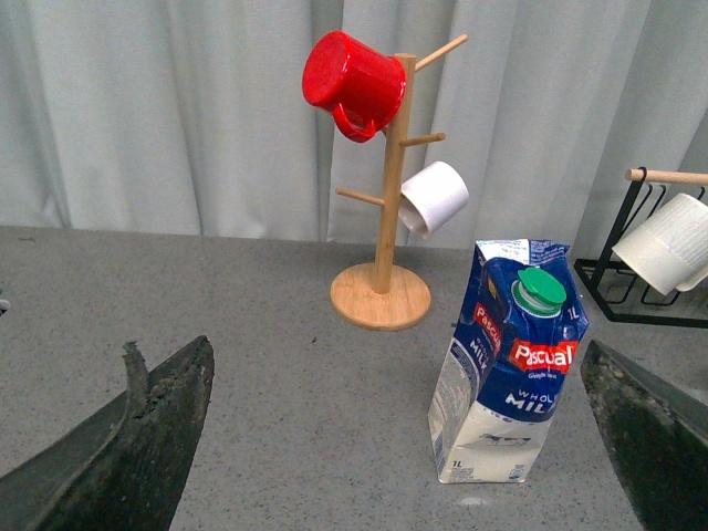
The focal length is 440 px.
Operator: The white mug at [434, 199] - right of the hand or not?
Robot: yes
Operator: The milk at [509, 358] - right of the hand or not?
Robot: yes
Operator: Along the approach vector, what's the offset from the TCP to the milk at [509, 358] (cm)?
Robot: approx. 14 cm
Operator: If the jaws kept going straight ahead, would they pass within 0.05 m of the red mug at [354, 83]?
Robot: yes
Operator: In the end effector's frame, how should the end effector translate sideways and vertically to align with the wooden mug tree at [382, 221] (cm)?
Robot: 2 cm right, then 14 cm down
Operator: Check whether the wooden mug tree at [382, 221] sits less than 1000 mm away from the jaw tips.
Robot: yes
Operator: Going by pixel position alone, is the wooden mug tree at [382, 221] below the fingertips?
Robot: no
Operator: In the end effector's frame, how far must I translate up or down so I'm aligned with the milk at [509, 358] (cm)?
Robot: 12 cm down
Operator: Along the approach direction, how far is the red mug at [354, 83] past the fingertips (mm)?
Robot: approx. 324 mm
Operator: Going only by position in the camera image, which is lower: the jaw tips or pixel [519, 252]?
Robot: the jaw tips
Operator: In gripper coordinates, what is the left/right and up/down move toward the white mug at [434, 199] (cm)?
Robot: 8 cm right, then 11 cm down
